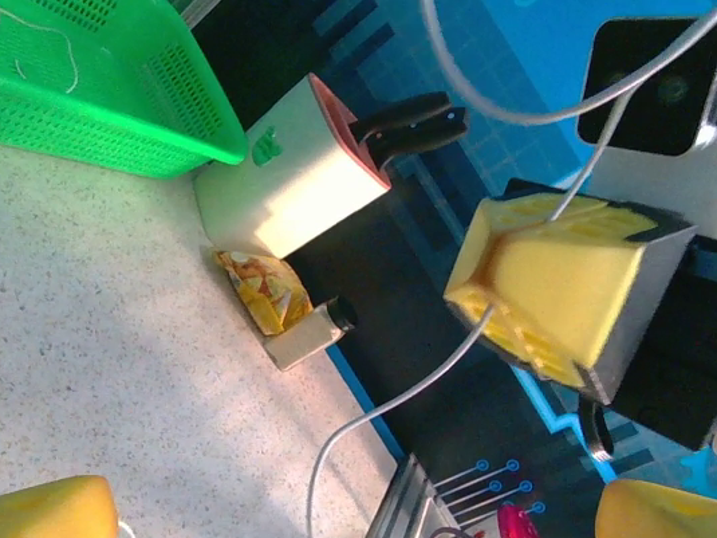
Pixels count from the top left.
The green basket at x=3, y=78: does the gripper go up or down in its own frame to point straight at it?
up
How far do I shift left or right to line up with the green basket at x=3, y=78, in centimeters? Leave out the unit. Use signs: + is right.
-22.2
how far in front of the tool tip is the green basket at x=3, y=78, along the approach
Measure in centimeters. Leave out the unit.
28.5
